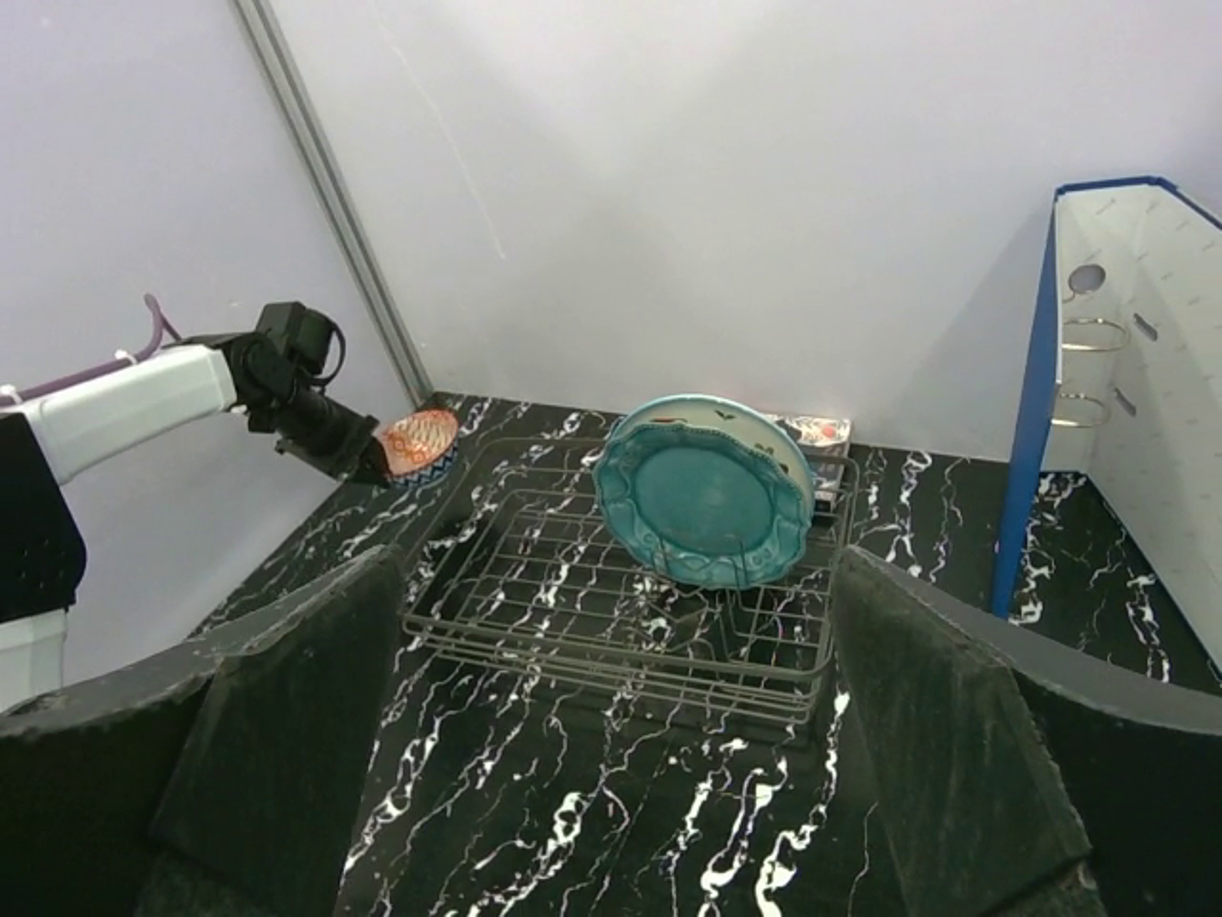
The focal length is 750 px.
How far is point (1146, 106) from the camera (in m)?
0.562
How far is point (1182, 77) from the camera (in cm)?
54.2
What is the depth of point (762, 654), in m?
0.694
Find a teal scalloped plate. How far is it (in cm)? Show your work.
Pixel: (701, 507)
Edges: (600, 457), (800, 557)
Size in pixels = sqrt((800 - 600)^2 + (557 - 457)^2) = 224 px
Real size: about 20.6 cm
Distance = focal length * real size / size in pixels = 750 * 20.6 / 224 = 69.0 cm
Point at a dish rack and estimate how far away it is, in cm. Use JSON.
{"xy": [524, 587], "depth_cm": 82.0}
